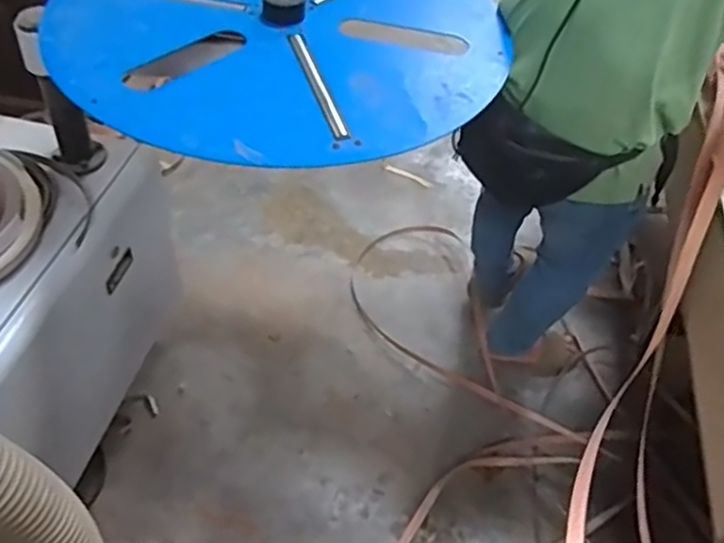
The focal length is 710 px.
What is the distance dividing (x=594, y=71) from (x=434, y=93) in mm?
248

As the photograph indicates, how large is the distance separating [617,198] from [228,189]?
1.361 meters

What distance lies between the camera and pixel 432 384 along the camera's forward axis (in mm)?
1789

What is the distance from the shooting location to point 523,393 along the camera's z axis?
181.4 cm

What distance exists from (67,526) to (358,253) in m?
1.189

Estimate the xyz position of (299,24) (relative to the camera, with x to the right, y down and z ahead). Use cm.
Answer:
(-10.1, -39.7, 110.7)

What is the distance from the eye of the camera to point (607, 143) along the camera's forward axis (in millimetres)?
1071

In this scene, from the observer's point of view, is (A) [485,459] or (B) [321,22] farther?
(A) [485,459]

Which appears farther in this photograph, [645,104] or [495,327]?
[495,327]

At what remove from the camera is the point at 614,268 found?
6.957 ft

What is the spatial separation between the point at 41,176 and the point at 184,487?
2.442 ft

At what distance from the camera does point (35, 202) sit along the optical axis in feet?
3.902

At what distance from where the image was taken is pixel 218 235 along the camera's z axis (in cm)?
209.8

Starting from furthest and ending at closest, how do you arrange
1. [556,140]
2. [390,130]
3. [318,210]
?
[318,210] → [556,140] → [390,130]

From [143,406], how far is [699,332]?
1210 millimetres

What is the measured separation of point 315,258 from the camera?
2.071 metres

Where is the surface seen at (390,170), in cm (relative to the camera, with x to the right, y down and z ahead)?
(9.6, -34.2, 234.3)

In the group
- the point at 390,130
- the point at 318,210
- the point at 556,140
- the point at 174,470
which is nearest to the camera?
the point at 390,130

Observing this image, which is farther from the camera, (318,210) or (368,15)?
(318,210)

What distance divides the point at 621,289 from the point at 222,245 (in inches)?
45.76

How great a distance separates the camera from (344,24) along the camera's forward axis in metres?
1.105

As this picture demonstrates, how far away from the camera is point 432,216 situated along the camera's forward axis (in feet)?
7.769

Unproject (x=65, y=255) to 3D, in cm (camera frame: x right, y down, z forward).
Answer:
(-49.7, -2.9, 118.5)
